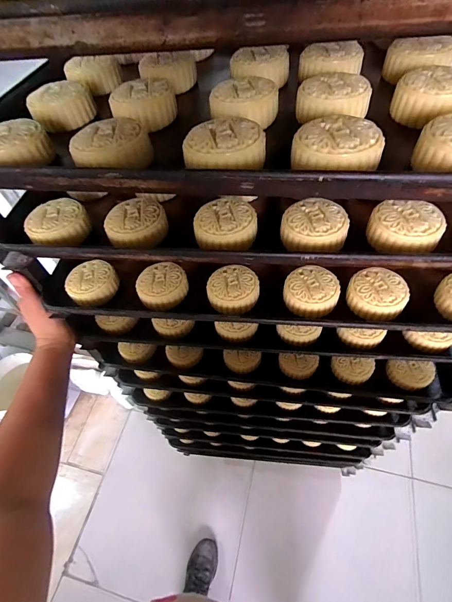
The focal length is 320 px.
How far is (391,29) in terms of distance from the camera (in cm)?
16.1

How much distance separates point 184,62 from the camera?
367mm

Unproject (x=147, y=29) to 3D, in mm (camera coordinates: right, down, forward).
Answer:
(-42, -147, 174)

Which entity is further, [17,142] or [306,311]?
[306,311]

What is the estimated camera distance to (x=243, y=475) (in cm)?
129.0

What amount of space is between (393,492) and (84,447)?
1.273m

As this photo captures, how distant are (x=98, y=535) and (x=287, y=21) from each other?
1576mm

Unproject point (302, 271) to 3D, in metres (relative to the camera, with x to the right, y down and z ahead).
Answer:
(0.097, -0.037, 0.407)

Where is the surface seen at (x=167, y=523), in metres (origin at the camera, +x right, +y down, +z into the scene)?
(-0.227, 0.862, 1.248)

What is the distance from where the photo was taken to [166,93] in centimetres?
31.7

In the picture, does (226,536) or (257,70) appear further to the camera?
(226,536)

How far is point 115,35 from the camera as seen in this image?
7.05 inches

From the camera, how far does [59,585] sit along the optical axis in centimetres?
114.4

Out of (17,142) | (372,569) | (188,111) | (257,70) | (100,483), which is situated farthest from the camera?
(100,483)

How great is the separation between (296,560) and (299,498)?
195 mm

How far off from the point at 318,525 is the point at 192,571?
485 millimetres

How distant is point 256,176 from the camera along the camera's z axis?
0.724 ft

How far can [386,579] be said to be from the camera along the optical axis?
1.101 m

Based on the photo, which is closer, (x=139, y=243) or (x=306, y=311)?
(x=139, y=243)

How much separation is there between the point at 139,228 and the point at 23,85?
0.724ft

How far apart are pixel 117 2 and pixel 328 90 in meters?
0.198

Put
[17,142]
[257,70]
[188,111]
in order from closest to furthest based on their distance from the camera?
[17,142]
[257,70]
[188,111]

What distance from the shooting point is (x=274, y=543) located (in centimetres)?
119.1
